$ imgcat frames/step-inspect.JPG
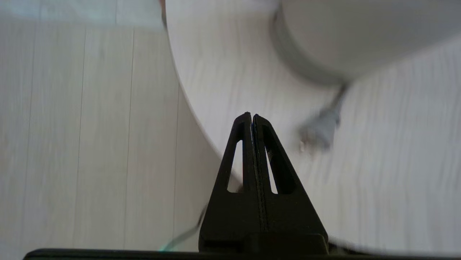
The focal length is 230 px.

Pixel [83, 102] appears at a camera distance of 99.2 centimeters.
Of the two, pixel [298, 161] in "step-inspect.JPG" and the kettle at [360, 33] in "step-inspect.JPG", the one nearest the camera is the kettle at [360, 33] in "step-inspect.JPG".
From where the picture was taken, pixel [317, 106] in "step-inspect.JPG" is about 27.6 centimeters away.
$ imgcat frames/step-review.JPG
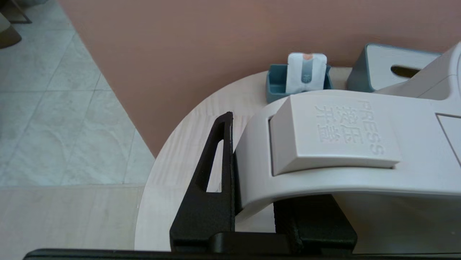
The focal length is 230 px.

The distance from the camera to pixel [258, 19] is 41.8 centimeters.
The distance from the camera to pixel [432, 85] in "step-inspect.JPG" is 29.5 centimeters.
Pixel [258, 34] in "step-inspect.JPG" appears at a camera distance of 27.2 centimeters.
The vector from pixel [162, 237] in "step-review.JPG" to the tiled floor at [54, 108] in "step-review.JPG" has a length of 145.9 centimeters.
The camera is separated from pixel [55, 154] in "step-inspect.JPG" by 98.3 centimeters.
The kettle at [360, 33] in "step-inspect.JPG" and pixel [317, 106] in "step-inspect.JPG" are 11.3 centimeters apart.
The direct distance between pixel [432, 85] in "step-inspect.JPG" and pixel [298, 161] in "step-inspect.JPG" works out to 20.2 centimeters.
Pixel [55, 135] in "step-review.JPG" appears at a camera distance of 128.8 centimeters.
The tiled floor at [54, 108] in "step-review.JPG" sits 138.9 centimeters from the camera.
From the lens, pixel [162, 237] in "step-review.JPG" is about 32.6 centimeters away.
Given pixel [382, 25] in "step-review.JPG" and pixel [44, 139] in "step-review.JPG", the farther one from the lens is pixel [44, 139] in "step-review.JPG".
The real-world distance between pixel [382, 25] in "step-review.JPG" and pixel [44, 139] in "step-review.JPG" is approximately 157.1 centimeters.
